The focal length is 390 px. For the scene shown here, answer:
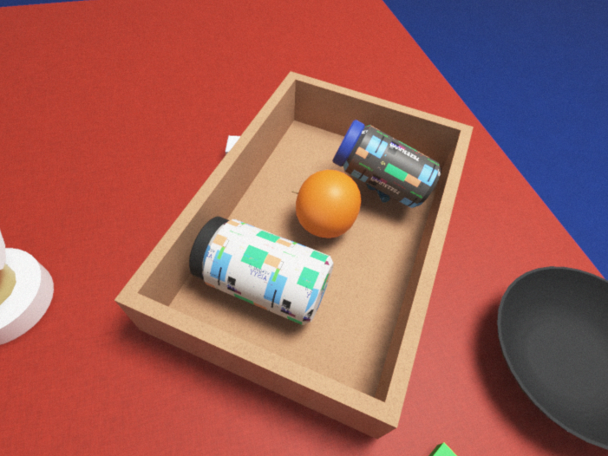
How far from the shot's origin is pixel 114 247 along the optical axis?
18.26 inches

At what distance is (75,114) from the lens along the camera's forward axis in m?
0.588

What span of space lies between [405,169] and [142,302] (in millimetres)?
306

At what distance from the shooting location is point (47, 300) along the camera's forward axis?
0.413 metres

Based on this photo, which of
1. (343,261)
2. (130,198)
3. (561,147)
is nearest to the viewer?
(343,261)

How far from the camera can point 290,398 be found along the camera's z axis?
37.6 cm

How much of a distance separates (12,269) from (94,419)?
0.574 feet

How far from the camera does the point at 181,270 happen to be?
1.383 feet

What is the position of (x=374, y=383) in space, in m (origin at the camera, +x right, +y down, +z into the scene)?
(0.070, 0.154, 0.387)

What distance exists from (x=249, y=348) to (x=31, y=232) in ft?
1.068

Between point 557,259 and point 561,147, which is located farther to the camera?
point 561,147

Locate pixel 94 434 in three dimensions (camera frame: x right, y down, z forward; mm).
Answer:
(-188, 186, 355)

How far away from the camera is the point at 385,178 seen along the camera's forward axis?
45.1 centimetres

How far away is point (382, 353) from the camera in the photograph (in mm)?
404

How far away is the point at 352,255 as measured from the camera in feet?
1.538

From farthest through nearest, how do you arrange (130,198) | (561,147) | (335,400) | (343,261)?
(561,147) > (130,198) > (343,261) > (335,400)

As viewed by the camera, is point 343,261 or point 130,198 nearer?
point 343,261

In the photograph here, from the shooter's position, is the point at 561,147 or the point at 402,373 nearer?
the point at 402,373

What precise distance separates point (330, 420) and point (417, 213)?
0.900 feet

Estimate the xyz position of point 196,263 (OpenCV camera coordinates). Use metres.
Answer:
(-0.107, 0.036, 0.392)

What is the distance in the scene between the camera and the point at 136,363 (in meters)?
0.391

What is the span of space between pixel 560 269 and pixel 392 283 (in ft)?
0.590

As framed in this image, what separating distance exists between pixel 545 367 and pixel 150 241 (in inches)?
18.07
